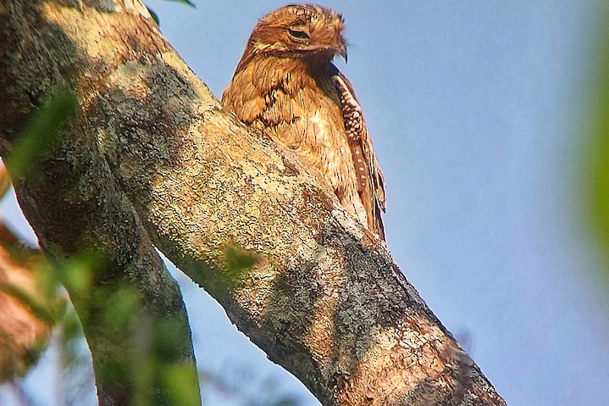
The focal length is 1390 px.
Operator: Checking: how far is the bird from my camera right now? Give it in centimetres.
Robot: about 137 centimetres
